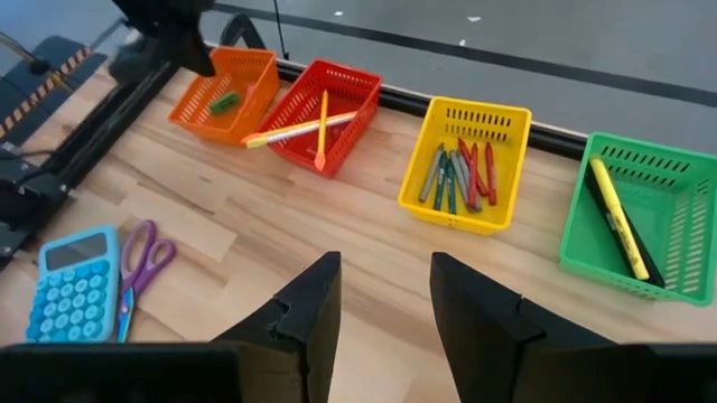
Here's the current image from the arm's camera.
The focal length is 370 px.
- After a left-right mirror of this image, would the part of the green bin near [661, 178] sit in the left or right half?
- Left
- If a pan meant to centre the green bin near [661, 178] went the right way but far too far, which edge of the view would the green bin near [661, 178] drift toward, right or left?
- Left
